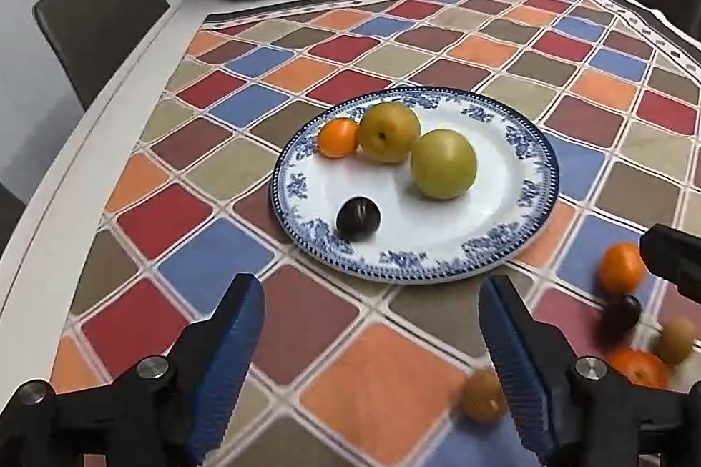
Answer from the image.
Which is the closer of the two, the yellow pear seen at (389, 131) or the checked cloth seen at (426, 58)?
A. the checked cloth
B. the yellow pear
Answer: B.
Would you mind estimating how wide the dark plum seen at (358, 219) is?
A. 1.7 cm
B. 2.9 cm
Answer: B.
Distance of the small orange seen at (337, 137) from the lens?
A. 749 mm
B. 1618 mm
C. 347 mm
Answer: C.
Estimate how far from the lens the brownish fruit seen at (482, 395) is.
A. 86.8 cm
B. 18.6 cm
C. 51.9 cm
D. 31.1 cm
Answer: B.
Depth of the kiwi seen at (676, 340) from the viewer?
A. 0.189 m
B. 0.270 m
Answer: A.
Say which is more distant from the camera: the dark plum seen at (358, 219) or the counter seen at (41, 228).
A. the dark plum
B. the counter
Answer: B.
